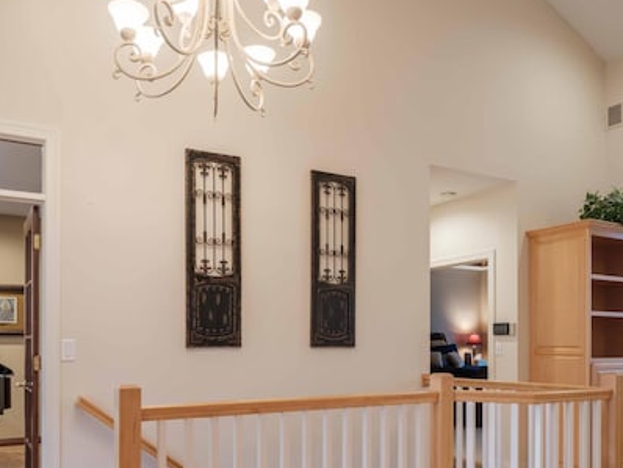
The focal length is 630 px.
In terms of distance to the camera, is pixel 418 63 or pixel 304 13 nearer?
pixel 304 13

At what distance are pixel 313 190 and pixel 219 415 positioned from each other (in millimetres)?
2346

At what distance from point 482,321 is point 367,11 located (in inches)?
296

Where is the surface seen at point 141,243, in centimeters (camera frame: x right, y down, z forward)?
(-108, 6, 392)

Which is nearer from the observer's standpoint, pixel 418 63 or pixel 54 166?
pixel 54 166

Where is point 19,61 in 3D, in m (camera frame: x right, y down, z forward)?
(-1.71, -1.00, 3.66)

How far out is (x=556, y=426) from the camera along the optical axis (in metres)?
3.23

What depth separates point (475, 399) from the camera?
10.6 ft

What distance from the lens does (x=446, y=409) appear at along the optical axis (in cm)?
323

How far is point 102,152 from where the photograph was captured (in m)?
3.85

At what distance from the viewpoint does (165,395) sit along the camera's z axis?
3.91m

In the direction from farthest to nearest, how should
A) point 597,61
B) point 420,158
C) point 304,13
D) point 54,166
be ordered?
1. point 597,61
2. point 420,158
3. point 54,166
4. point 304,13

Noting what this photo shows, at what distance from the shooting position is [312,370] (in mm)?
4500

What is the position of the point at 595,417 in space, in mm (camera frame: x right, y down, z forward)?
(1573, 1024, 3537)

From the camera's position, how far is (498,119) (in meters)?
5.78

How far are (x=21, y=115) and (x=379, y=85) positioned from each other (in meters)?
2.71

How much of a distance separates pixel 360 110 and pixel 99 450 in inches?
122

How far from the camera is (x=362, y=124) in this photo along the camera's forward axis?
4968 millimetres

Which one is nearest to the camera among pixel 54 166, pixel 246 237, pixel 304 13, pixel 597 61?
pixel 304 13

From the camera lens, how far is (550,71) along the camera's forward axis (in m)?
6.23

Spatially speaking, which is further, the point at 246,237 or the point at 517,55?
the point at 517,55

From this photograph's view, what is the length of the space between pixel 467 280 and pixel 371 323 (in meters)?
7.02

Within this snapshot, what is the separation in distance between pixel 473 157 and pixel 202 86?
8.21ft
